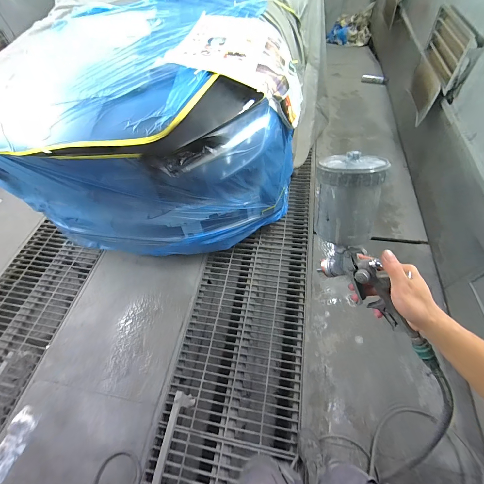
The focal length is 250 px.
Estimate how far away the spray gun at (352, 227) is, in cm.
40.7
